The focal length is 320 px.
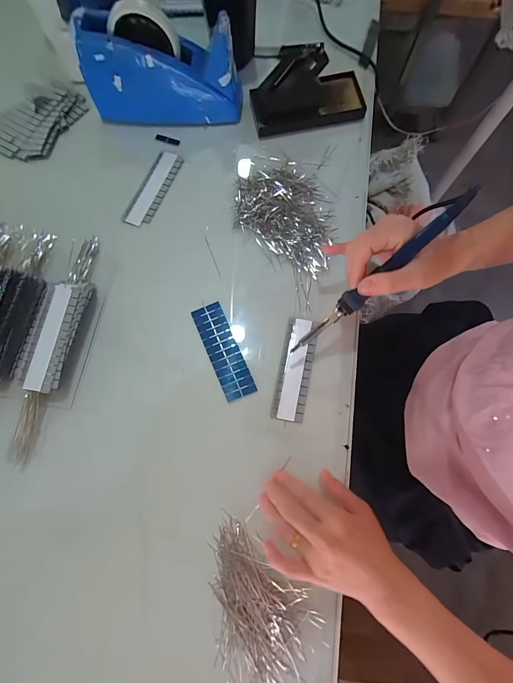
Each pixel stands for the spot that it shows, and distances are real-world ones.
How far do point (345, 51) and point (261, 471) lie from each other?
2.190 feet

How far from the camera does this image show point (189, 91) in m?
0.46

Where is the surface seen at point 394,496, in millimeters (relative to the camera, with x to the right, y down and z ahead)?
(178, 202, 413)

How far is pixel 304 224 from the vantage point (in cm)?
44.2

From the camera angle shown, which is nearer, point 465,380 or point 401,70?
point 465,380

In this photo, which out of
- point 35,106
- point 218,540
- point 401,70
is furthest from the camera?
point 401,70

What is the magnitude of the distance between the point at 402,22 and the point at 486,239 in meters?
1.26

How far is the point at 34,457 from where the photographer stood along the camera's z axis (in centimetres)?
36.4

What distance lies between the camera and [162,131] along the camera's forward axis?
488mm

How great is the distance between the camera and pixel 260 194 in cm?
45.0

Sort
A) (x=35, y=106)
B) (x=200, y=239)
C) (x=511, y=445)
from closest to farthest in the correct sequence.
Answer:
(x=511, y=445)
(x=200, y=239)
(x=35, y=106)

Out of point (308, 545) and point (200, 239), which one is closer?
point (308, 545)

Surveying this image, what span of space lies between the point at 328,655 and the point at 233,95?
68.9cm

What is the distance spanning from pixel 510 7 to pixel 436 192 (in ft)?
1.96

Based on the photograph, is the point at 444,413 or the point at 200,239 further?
the point at 200,239

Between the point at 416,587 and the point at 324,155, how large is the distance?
0.54 m

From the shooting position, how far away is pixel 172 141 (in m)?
0.48

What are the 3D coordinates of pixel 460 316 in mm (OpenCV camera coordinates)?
(307, -37, 490)

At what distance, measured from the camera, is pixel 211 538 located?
341 mm

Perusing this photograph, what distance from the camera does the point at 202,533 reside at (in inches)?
13.63

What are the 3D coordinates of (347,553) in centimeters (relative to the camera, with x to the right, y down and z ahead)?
(8.3, 19.3, 28.7)

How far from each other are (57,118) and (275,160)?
33.6 cm

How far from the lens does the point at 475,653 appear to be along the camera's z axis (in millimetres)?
270
